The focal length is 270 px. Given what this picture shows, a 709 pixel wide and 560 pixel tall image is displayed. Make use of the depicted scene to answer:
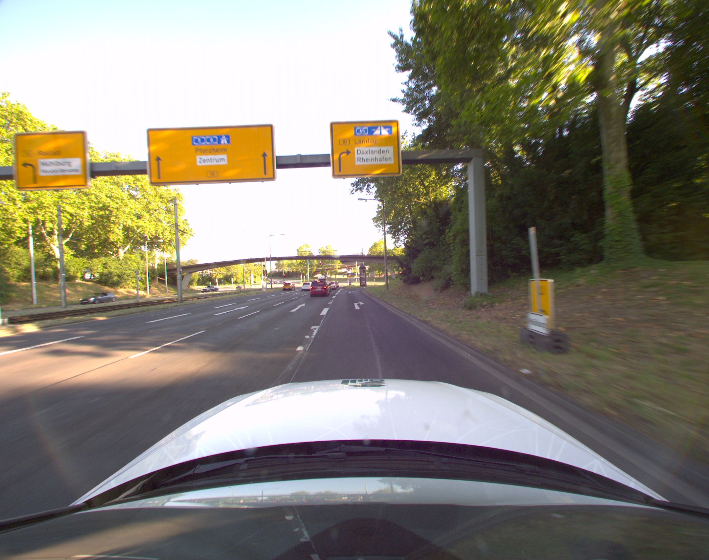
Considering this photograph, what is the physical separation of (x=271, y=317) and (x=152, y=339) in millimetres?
4662

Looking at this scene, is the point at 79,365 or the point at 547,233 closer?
the point at 79,365

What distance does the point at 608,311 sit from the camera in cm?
576

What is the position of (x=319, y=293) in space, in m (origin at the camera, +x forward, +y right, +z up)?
(25.94, -3.89, -1.46)

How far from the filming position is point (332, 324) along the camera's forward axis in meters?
9.19

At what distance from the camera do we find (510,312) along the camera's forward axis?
7.94 metres

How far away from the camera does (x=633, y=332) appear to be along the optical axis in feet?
15.1

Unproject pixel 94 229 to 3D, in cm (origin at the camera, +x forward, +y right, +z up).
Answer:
(4154, -4148, 752)

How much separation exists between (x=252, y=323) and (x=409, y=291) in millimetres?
13834

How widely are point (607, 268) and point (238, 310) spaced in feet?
54.0

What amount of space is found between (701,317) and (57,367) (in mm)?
11833

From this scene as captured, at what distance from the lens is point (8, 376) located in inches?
197

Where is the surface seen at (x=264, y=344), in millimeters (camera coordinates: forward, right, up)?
(6658, -2395, -1630)

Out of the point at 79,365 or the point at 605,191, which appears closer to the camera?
the point at 79,365

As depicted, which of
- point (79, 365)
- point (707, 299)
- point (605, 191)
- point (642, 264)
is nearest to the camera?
point (707, 299)

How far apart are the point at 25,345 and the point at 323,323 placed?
8.61 metres

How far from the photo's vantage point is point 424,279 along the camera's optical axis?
23.2m

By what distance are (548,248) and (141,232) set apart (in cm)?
6542

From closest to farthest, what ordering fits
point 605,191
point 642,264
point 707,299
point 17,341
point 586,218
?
point 707,299 < point 642,264 < point 605,191 < point 17,341 < point 586,218

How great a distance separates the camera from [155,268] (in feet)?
187

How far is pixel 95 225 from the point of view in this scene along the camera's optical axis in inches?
1723

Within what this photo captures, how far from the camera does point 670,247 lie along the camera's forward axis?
877 centimetres
